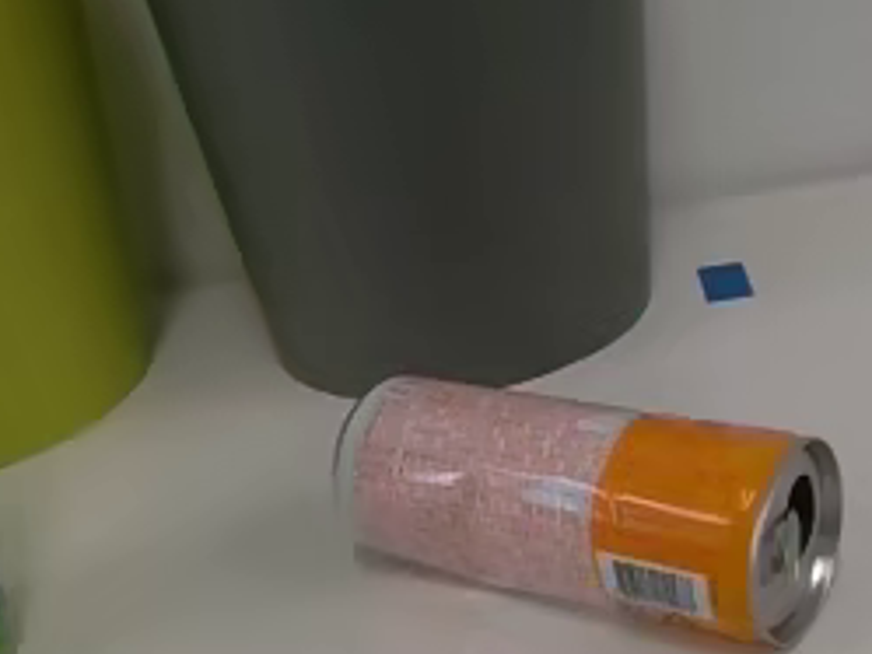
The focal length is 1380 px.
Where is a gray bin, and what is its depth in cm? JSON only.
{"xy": [404, 26], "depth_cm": 43.6}
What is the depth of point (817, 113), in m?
0.636
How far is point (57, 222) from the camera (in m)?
0.509
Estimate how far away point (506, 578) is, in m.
0.373
